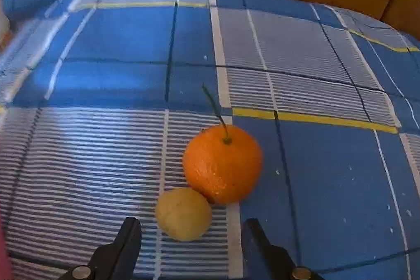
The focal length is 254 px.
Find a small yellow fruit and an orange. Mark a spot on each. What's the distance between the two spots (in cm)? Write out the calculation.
Small yellow fruit: pixel (183, 213), depth: about 11.4 cm
Orange: pixel (222, 168), depth: about 11.8 cm
Offset across the image: about 2.7 cm
Depth offset = 11.8 - 11.4 = 0.4 cm
Total distance = sqrt(offset across the image^2 + depth offset^2) = sqrt(2.7^2 + 0.4^2) = 2.7 cm
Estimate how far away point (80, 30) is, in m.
0.214
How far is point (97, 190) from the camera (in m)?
0.137
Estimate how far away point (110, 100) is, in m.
0.169
